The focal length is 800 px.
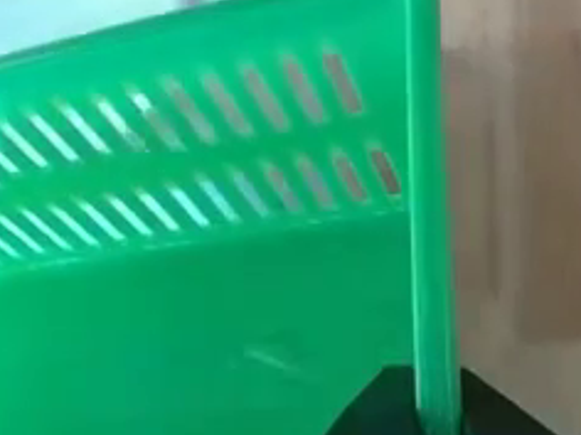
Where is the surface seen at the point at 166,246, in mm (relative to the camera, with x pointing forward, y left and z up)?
(210, 32, -8)

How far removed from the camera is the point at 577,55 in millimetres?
346

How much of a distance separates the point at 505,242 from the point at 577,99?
2.78 inches

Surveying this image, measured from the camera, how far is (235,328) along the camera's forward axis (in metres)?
0.193

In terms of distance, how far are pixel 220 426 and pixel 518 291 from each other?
17.2cm

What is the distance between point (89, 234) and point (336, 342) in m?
0.072

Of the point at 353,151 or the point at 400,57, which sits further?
the point at 353,151

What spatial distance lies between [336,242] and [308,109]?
39 millimetres

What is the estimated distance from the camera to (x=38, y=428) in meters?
0.201

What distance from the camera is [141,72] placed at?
164 mm

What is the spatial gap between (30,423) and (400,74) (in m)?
0.126

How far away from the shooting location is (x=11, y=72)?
6.59 inches

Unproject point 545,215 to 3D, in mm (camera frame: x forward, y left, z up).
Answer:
(323, -106, 1)

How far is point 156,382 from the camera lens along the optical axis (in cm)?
19.4

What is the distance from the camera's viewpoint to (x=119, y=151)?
0.603ft

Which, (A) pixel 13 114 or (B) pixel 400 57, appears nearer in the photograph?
(B) pixel 400 57

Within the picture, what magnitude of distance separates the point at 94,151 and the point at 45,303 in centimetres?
5.5

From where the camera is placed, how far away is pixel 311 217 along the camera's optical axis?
0.640ft

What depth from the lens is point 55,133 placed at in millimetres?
181

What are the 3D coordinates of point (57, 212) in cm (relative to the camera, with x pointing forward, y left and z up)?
(20.3, 5.7, 0.1)
